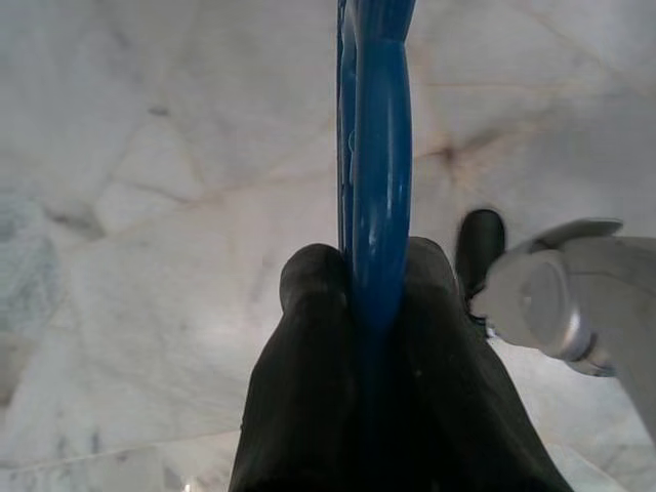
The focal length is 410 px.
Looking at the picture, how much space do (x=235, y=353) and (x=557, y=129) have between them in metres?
0.60

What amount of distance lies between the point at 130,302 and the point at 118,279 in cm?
4.5

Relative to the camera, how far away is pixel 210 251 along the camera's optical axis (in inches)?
26.42

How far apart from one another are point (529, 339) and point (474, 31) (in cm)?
46.5

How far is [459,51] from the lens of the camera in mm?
581

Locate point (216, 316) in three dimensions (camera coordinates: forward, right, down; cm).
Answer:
(68.4, -18.5, 11.1)

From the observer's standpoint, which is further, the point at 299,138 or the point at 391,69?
the point at 299,138

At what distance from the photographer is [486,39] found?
0.57 metres

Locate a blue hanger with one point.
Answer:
[378,154]

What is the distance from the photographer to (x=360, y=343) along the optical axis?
7.0cm

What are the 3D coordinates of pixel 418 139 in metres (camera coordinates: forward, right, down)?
(0.608, 0.134, -0.162)

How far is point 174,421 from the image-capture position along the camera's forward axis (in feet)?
2.36

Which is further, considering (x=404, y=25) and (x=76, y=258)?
(x=76, y=258)

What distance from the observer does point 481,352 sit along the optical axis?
0.06 metres

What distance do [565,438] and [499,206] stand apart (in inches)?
14.46

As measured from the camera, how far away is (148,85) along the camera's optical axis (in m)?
0.65

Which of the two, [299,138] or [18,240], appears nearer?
[299,138]

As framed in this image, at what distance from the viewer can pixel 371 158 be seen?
65mm
